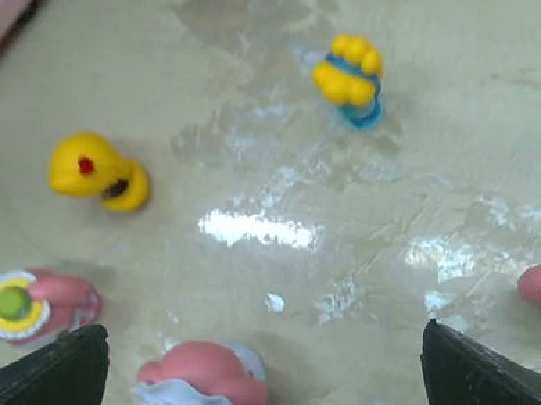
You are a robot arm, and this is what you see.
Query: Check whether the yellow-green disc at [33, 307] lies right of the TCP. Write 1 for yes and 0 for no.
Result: 0
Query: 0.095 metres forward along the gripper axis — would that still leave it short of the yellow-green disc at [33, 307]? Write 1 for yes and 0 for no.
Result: 0
